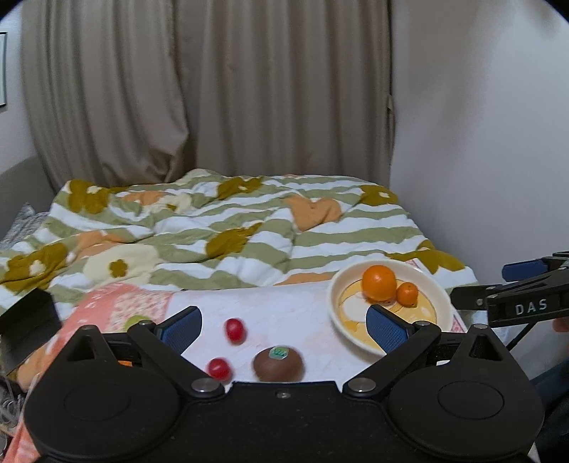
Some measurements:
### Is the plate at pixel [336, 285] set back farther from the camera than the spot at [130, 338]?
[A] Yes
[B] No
A

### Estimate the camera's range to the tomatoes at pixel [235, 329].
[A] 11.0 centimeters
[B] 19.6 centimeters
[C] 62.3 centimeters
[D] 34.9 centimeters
D

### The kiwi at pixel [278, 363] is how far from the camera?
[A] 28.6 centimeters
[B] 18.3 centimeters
A

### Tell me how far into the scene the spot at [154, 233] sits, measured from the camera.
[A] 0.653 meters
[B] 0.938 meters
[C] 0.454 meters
B

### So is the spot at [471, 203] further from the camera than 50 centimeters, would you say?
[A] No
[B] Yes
B

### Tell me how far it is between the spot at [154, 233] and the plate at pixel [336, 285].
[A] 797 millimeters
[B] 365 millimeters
A

